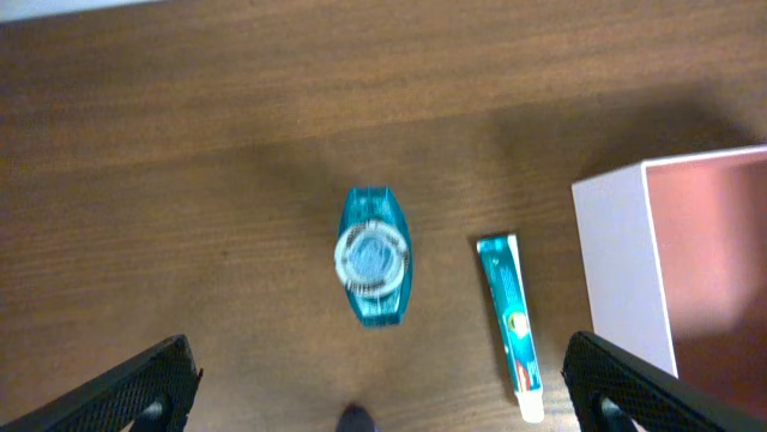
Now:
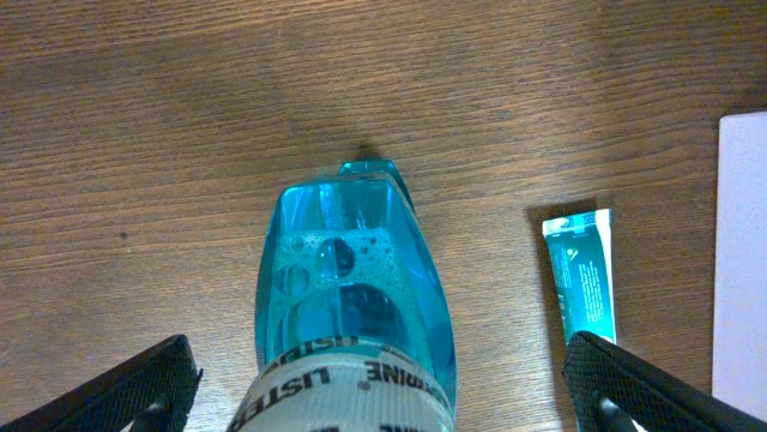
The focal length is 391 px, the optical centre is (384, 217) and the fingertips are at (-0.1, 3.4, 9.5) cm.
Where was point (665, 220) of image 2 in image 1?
[551, 243]
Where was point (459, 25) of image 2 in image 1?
[424, 137]
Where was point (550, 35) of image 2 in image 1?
[473, 142]
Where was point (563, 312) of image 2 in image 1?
[494, 299]
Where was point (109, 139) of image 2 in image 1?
[223, 197]
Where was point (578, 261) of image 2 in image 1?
[499, 266]
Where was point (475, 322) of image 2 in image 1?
[441, 310]
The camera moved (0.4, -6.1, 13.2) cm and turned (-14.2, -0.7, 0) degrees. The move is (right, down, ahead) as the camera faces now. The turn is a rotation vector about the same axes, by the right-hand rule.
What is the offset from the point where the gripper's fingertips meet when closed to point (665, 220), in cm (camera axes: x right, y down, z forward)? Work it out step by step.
In image 1: (551, 243)
Lens distortion: small
Without the rotation = (551, 243) rotated by (14.2, 0.7, 0) degrees = (559, 145)
Disparity in x = 559 - 665 = -106 px
Pixels from centre = 559 - 384 = 175 px
Depth = (focal length * move right - pixels from centre * move ahead) / disparity = (391 * 0.4 - 175 * 13.2) / (-106) = (156.4 - 2310) / (-106) = -2153.6 / (-106) = 20.3 cm
Right of the camera ≈ 14.8 cm
Down from the camera ≈ 0.2 cm
Offset = (right, down, depth) - fingertips = (14.8, 0.2, 20.3) - (-0.1, 3.4, 9.5) = (14.9, -3.2, 10.8) cm
Is that point where the fingertips would close? no
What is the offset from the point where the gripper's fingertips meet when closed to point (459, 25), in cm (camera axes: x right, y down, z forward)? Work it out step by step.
In image 1: (424, 137)
Lens distortion: small
Without the rotation = (424, 137) rotated by (14.2, 0.7, 0) degrees = (433, 28)
Disparity in x = 433 - 459 = -26 px
Pixels from centre = 433 - 384 = 49 px
Depth = (focal length * move right - pixels from centre * move ahead) / disparity = (391 * 0.4 - 49 * 13.2) / (-26) = (156.4 - 646.8) / (-26) = -490.4 / (-26) = 18.9 cm
Right of the camera = (x - centre x) * depth / focal length = (459 - 384) * 18.9 / 391 = 3.6 cm
Down from the camera = (y - centre y) * depth / focal length = (25 - 217) * 18.9 / 391 = -9.3 cm
Offset = (right, down, depth) - fingertips = (3.6, -9.3, 18.9) - (-0.1, 3.4, 9.5) = (3.7, -12.7, 9.4) cm
Is that point where the fingertips would close? no
